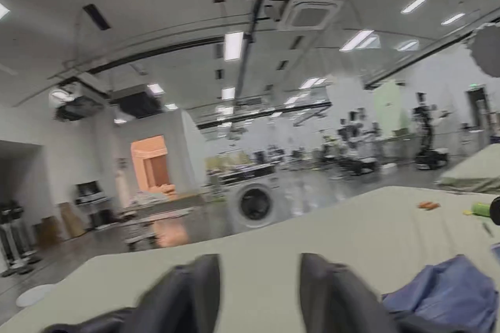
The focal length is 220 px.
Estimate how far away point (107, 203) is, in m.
5.746
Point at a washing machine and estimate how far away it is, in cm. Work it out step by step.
Position in the image: (256, 200)
Endpoints: (227, 208), (283, 191)
Apparent size = √((283 - 227)² + (208 - 191)²) = 59 px
Actual size ≈ 63.2 cm
Depth = focal length · actual size / apparent size = 220 · 63.2 / 59 = 235.7 cm
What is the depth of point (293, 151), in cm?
927.9
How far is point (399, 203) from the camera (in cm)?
98.5
